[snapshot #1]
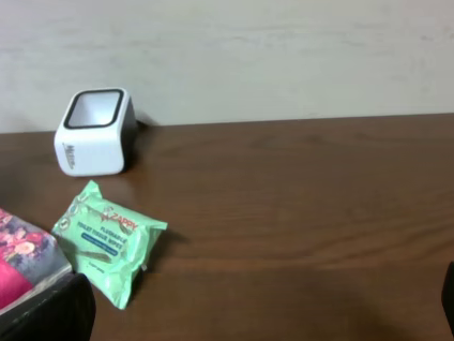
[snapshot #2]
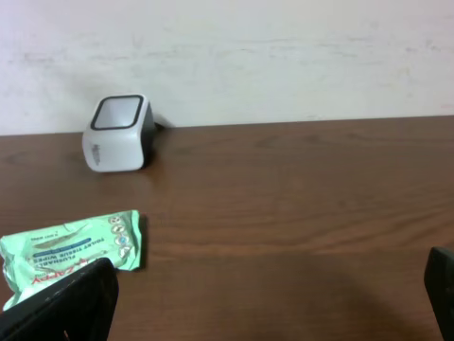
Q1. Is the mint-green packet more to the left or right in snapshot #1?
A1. Left

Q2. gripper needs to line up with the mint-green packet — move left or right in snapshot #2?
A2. Left

